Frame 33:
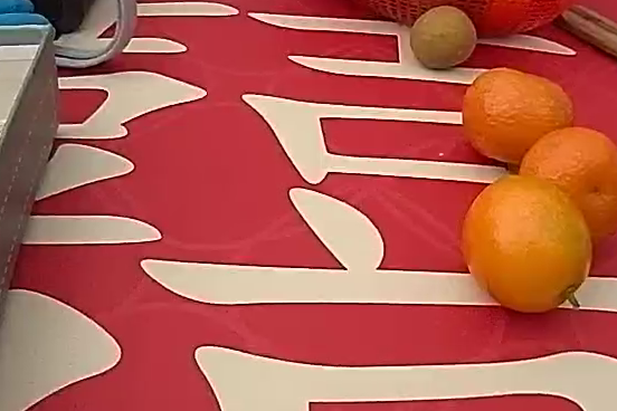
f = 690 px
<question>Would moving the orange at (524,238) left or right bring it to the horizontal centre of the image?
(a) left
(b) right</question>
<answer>(a) left</answer>
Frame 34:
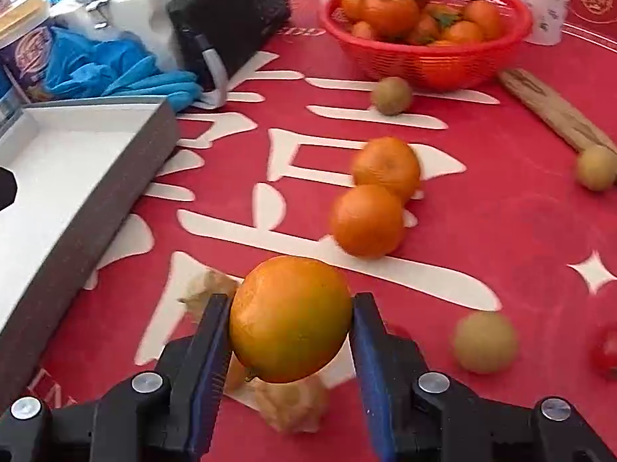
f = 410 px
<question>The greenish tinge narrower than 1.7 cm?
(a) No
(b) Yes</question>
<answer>(a) No</answer>
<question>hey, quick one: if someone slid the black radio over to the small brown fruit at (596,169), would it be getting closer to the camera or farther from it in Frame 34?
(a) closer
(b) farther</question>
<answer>(a) closer</answer>
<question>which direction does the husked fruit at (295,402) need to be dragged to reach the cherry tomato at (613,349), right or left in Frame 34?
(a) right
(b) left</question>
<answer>(a) right</answer>
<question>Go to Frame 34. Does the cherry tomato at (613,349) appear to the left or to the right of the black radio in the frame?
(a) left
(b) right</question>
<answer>(b) right</answer>
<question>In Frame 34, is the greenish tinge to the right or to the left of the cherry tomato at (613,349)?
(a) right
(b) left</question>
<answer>(b) left</answer>
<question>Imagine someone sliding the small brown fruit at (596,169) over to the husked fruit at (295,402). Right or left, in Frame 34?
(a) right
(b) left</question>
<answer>(b) left</answer>
